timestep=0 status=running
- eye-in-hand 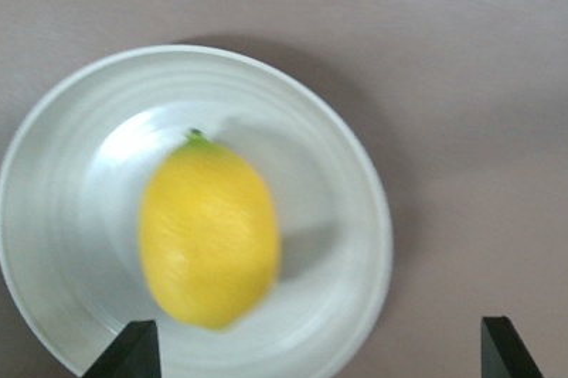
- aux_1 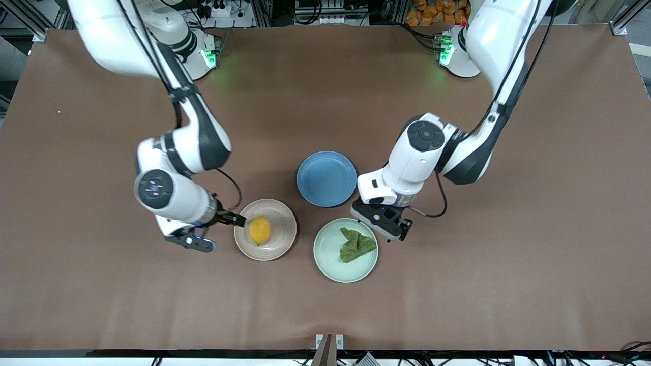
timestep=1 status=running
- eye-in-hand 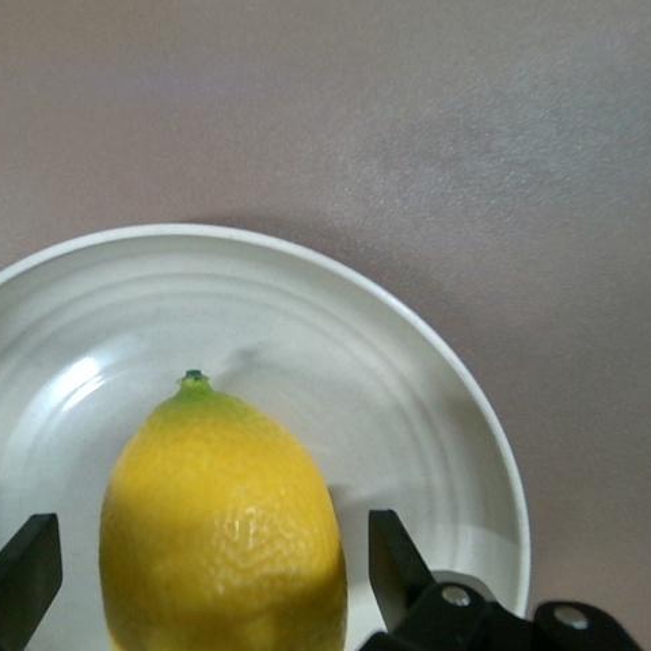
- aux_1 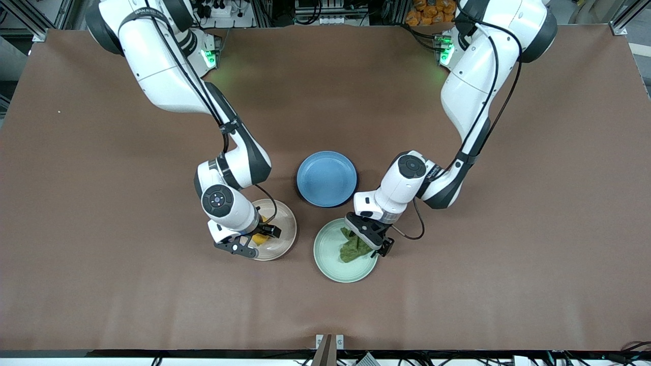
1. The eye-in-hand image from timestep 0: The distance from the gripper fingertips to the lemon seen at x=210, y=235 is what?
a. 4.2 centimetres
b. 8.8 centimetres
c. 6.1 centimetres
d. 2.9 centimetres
b.
